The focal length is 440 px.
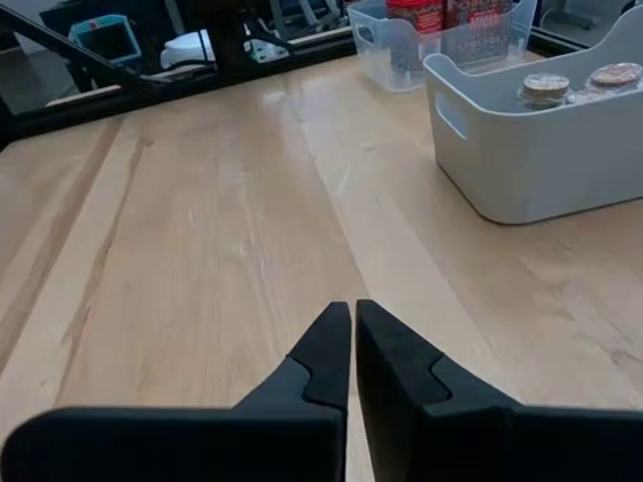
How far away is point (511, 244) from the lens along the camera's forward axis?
10.85 inches

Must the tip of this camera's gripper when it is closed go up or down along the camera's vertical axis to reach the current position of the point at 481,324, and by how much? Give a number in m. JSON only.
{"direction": "down", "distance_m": 0.025}

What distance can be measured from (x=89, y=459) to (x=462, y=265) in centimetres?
25.5

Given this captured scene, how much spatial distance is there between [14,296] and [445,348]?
1.043ft

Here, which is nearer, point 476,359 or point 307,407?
point 307,407

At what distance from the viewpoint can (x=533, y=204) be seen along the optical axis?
0.275 meters

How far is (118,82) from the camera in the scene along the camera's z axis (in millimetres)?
628

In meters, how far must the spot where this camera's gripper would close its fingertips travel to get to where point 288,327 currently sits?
0.149

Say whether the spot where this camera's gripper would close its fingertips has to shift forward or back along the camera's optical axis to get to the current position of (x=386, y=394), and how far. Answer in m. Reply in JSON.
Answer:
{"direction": "back", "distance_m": 0.034}

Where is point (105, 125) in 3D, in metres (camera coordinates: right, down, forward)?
(-0.318, -0.170, 0.625)

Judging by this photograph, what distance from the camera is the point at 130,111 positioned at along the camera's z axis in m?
0.650

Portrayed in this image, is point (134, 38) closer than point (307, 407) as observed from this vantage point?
No

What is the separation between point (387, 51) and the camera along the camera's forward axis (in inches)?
18.78

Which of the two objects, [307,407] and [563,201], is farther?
[563,201]

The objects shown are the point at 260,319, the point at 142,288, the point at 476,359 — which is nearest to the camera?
the point at 476,359

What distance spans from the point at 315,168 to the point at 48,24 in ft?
8.515

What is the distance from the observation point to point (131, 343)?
0.265 meters

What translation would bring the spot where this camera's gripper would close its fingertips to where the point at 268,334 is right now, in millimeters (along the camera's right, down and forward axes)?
(-38, 35, 142)

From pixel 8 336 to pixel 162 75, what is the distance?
0.529 meters

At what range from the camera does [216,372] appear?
0.775ft

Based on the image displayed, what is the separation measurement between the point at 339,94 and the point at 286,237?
0.286m

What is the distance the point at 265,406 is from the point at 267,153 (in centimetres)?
40.6

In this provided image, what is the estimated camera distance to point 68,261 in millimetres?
351

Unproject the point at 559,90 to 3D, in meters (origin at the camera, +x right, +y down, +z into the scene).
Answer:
(0.163, -0.103, 0.301)

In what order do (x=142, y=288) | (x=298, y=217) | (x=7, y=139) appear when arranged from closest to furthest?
(x=142, y=288) < (x=298, y=217) < (x=7, y=139)

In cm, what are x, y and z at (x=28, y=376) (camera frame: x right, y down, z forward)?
(-17.8, 8.3, 25.7)

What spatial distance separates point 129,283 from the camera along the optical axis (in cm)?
31.4
